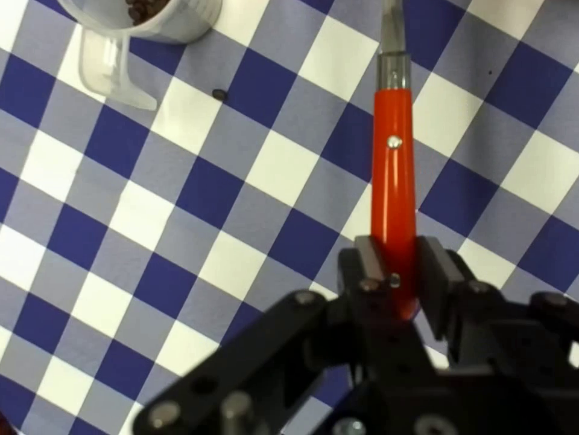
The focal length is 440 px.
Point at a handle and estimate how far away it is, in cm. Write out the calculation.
Position in the image: (392, 219)
Endpoints: (371, 204), (414, 203)
Apparent size = sqrt((414 - 371)^2 + (204 - 203)^2) = 43 px
Physical size: about 1.6 cm
Distance = focal length * physical size / apparent size = 440 * 1.6 / 43 = 16.4 cm
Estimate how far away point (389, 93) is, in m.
0.175
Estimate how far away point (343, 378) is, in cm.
35.7
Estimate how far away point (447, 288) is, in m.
0.131
